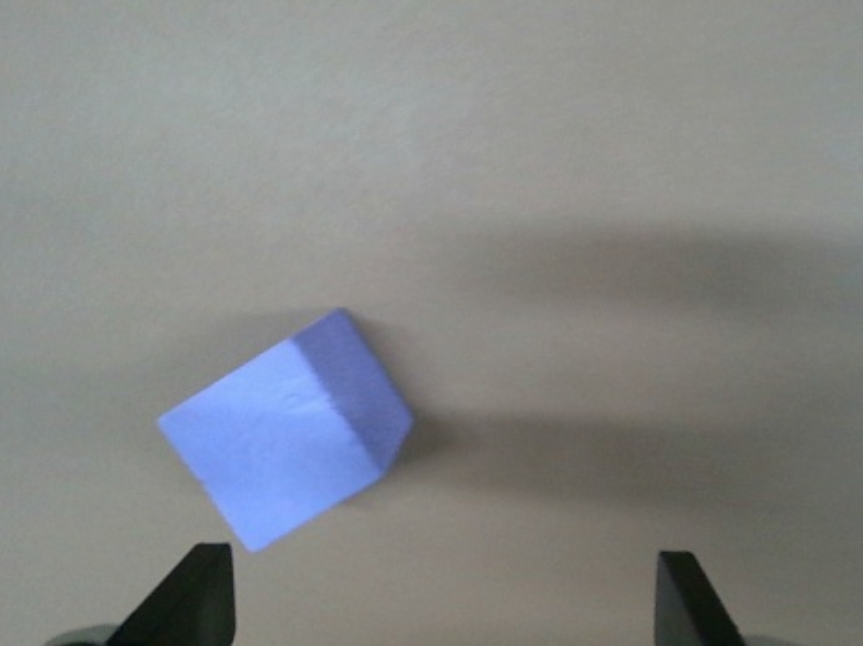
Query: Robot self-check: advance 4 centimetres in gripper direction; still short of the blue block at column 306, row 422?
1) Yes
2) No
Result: 1)
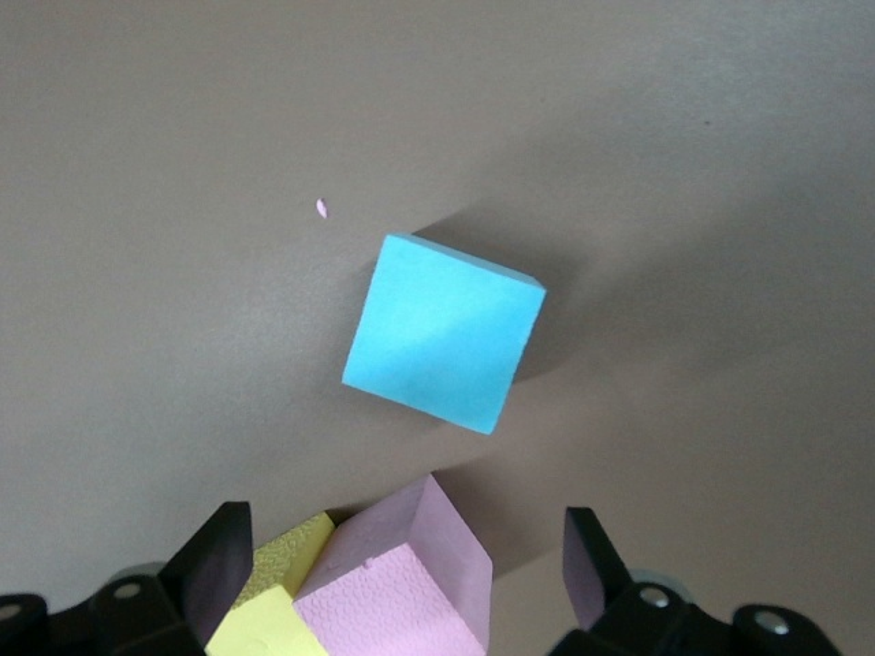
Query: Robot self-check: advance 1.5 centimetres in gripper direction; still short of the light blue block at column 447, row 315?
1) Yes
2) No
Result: 1)
